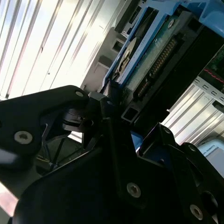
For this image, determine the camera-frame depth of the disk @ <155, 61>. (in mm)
111 millimeters.

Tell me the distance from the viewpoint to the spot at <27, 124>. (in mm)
78 millimeters.

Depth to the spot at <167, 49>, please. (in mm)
105 millimeters.

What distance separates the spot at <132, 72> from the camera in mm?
145 millimeters.

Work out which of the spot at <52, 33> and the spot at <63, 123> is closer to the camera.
The spot at <63, 123>.

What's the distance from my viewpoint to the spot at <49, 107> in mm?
93 millimeters.

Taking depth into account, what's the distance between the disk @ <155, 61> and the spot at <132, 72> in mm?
36 millimeters.

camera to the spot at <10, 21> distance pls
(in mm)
444 millimeters.

